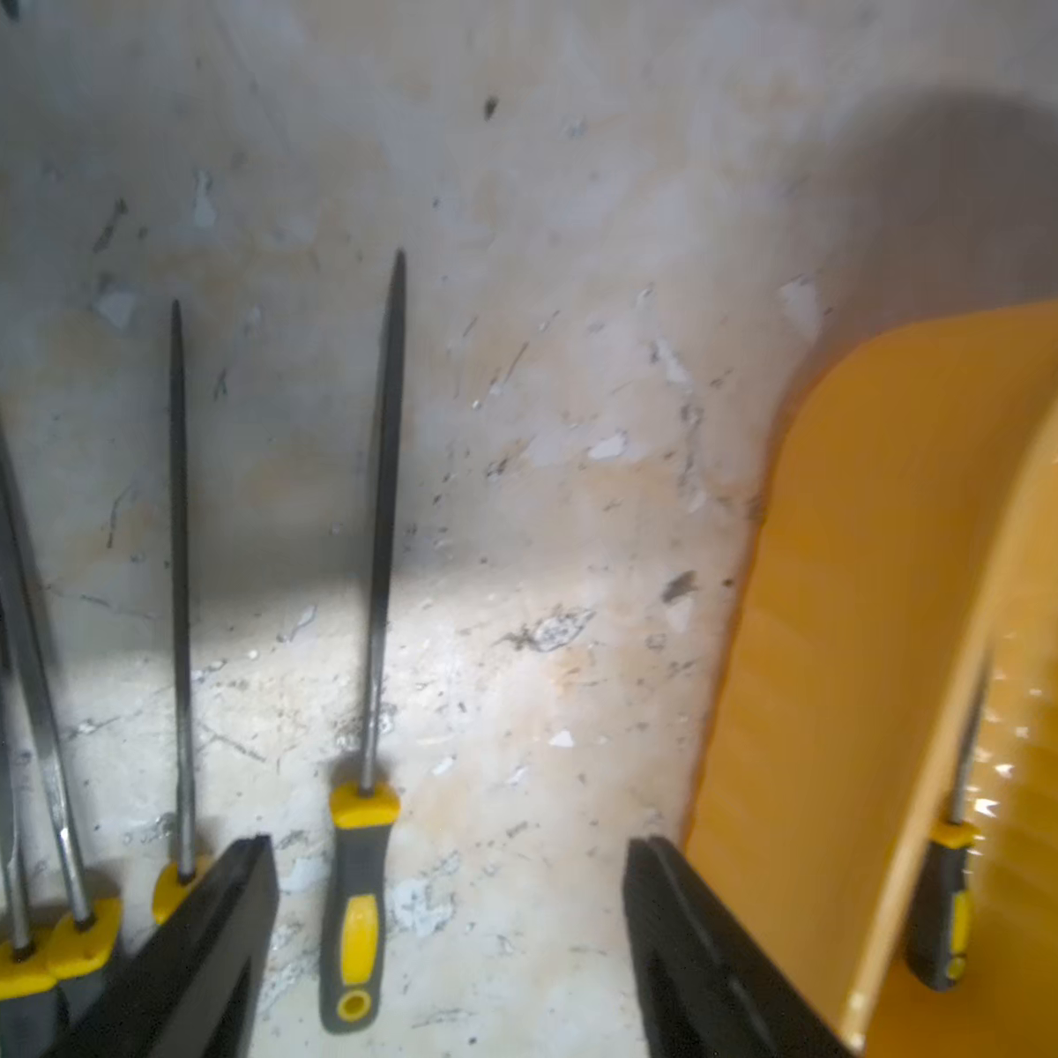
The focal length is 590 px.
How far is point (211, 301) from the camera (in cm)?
11.8
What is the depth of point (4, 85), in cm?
10.2
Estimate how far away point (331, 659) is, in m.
0.143
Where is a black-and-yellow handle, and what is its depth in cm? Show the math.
Position in the image: (937, 931)
Endpoints: (932, 988), (951, 823)
Apparent size = sqrt((951 - 932)^2 + (988 - 823)^2) = 166 px
Physical size: about 5.9 cm
Distance from the camera = focal length * physical size / apparent size = 590 * 5.9 / 166 = 21.0 cm
